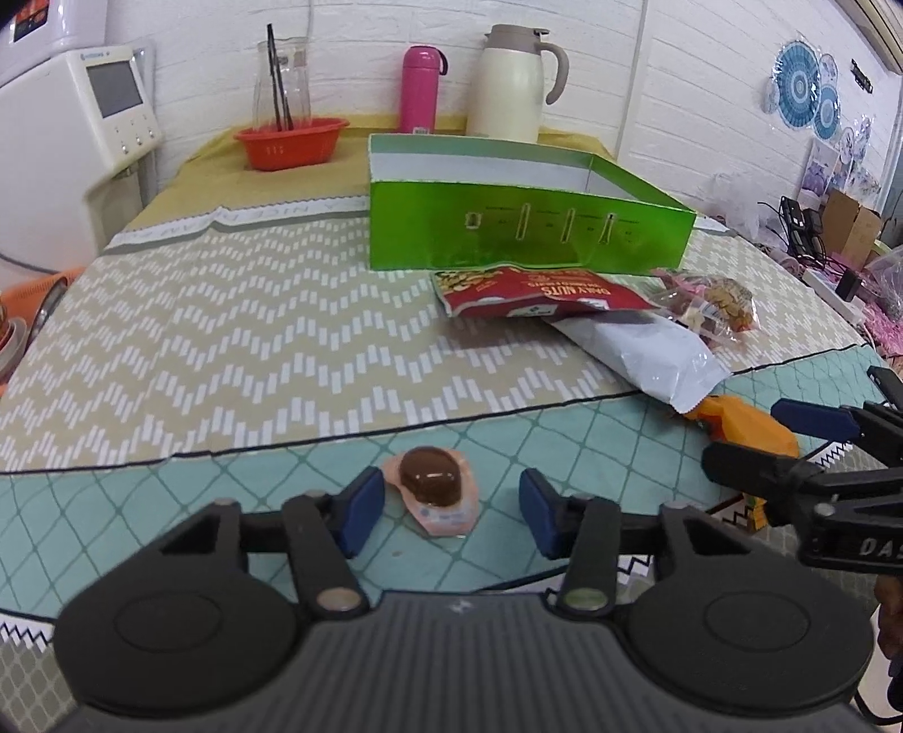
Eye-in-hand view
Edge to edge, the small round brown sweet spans 0.9 inches.
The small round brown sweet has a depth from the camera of 6.1 inches.
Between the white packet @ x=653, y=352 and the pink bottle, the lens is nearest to the white packet.
